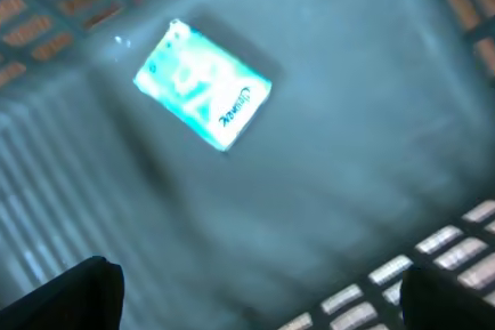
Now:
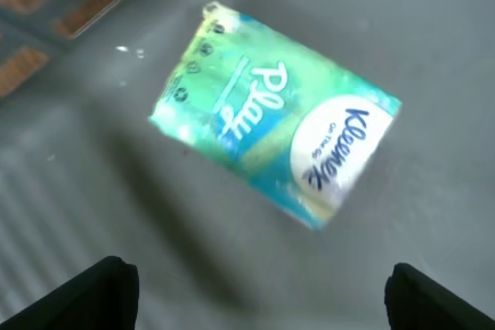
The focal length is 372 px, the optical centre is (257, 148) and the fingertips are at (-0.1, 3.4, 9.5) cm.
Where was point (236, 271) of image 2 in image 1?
[174, 177]
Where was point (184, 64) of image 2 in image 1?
[156, 52]
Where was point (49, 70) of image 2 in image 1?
[71, 47]
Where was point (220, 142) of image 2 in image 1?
[173, 97]
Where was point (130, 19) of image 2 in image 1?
[125, 22]
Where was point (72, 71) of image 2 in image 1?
[84, 49]
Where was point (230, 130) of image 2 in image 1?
[179, 92]
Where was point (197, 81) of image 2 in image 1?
[163, 62]
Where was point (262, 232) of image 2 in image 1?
[192, 153]
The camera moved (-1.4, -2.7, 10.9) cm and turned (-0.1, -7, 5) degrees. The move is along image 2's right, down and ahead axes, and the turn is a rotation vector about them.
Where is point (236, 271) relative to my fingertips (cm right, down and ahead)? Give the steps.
In image 1: (174, 177)
Lens distortion: small
With the camera's turn undone = (174, 177) rotated by (0.1, 7, -5) degrees = (223, 181)
Shift in y = 181 - 271 = -90 px
Pixels from centre = 181 - 148 = 33 px
Depth = (focal length * move down - pixels from centre * move ahead) / shift = (372 * (-2.7) - 33 * 10.9) / (-90) = (-1004.4 - 359.7) / (-90) = -1364.1 / (-90) = 15.2 cm
Right of the camera = (x - centre x) * depth / focal length = (236 - 257) * 15.2 / 372 = -0.9 cm
Down from the camera = (y - centre y) * depth / focal length = (271 - 148) * 15.2 / 372 = 5.0 cm
From the fingertips = (right, down, depth) - fingertips = (-0.9, 5.0, 15.2) - (-0.1, 3.4, 9.5) = (-0.8, 1.6, 5.7) cm
Would the fingertips close on that exact spot? no
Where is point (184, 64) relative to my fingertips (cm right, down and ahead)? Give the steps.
In image 1: (156, 52)
Lens distortion: small
With the camera's turn undone = (156, 52) rotated by (0.1, 7, -5) degrees = (196, 61)
Shift in x = 196 - 184 = 12 px
Pixels from centre = 196 - 257 = -61 px
Depth = (focal length * move right - pixels from centre * move ahead) / shift = (372 * (-1.4) - (-61) * 10.9) / 12 = (-520.8 - (-664.9)) / 12 = 144.1 / 12 = 12.0 cm
Right of the camera = (x - centre x) * depth / focal length = (184 - 257) * 12.0 / 372 = -2.4 cm
Down from the camera = (y - centre y) * depth / focal length = (64 - 148) * 12.0 / 372 = -2.7 cm
From the fingertips = (right, down, depth) - fingertips = (-2.4, -2.7, 12.0) - (-0.1, 3.4, 9.5) = (-2.3, -6.1, 2.5) cm
Would the fingertips close on that exact spot? no
